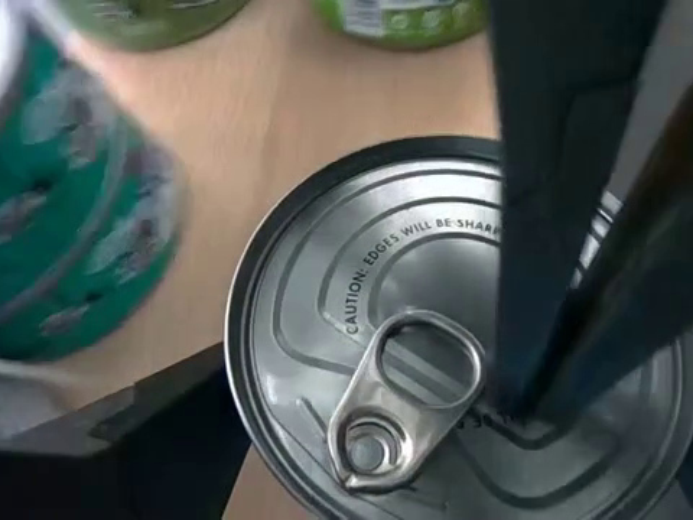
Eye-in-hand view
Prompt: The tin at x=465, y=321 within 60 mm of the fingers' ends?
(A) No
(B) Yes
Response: B

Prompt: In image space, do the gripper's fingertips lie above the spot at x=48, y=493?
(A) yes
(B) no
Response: A

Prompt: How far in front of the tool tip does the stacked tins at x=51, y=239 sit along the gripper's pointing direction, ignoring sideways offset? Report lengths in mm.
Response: 10 mm.

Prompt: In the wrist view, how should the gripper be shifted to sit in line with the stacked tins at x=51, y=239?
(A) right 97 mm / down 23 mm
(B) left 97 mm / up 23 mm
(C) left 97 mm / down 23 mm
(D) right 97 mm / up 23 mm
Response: B

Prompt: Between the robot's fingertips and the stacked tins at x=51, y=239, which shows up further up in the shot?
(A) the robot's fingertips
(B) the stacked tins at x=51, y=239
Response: B

